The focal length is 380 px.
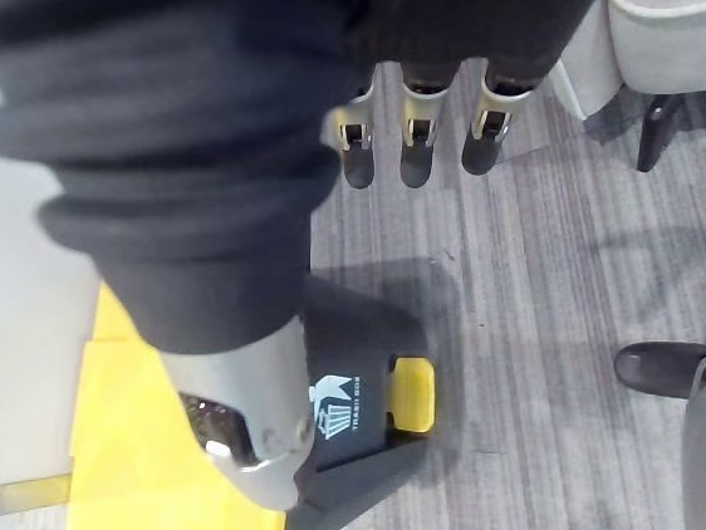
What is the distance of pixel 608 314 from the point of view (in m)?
0.553

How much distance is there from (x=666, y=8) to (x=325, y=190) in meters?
0.361

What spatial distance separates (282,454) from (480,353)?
0.612 m

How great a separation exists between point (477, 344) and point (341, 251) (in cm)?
37.3

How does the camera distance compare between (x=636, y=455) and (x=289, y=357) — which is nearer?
(x=289, y=357)

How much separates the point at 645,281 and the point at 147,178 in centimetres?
66.6

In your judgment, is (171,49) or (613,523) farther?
(613,523)

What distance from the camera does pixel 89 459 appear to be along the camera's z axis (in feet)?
1.391

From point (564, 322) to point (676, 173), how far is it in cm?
27.0

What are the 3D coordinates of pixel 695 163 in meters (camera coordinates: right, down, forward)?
(0.499, -0.147, 0.546)

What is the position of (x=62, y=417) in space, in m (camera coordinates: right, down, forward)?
(-0.380, 0.199, 0.489)

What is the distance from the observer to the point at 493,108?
13.9 cm

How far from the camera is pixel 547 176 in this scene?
2.123ft

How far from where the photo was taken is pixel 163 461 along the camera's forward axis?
352 millimetres

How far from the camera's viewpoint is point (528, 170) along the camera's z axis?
2.185ft

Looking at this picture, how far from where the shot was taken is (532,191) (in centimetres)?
65.6

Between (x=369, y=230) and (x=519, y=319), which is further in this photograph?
(x=369, y=230)

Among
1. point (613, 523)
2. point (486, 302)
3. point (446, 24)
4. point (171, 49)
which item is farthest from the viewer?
point (486, 302)

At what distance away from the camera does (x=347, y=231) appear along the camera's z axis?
2.868ft

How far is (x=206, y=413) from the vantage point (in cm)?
6.9

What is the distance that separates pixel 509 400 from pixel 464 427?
87mm

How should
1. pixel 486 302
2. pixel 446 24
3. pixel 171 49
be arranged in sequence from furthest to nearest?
1. pixel 486 302
2. pixel 446 24
3. pixel 171 49

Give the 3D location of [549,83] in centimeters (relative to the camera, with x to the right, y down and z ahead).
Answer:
(34.9, -32.3, 68.0)
